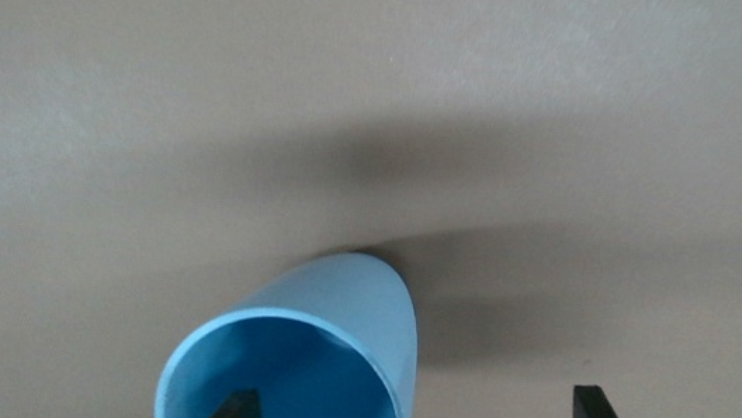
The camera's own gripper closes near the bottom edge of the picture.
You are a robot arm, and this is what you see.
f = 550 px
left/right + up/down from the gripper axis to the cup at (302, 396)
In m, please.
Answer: Left 0.055 m, down 0.035 m.
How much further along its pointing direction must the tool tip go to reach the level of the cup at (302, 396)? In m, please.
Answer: Approx. 0.073 m.
